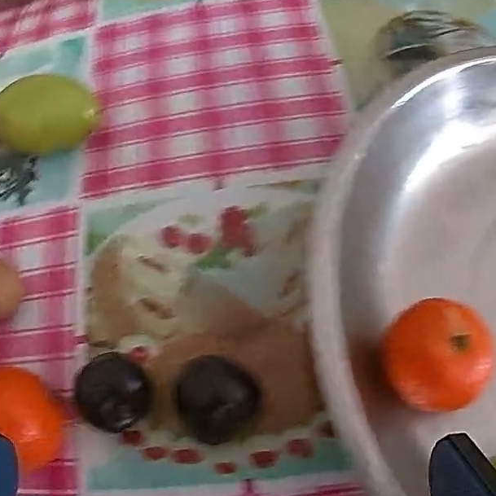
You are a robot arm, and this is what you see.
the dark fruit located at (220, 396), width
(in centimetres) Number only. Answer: 2.8
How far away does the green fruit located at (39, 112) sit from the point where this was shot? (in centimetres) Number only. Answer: 19.9
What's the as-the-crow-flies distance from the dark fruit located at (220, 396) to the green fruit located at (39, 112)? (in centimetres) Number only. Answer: 14.5
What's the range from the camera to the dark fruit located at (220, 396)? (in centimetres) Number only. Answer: 15.3
